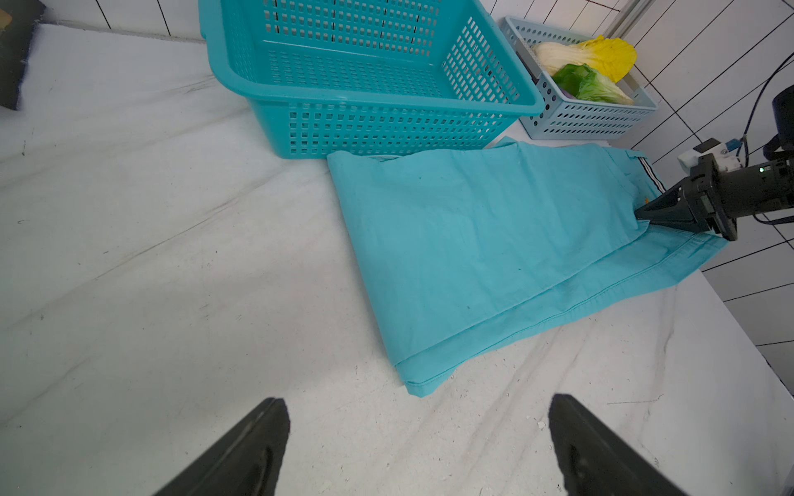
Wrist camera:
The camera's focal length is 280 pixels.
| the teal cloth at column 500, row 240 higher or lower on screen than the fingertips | Higher. |
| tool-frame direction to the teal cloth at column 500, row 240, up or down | Down. |
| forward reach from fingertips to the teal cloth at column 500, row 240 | 23 cm. |
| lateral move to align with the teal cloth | Right: 11 cm. |
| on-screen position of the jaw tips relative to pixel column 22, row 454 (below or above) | Above. |
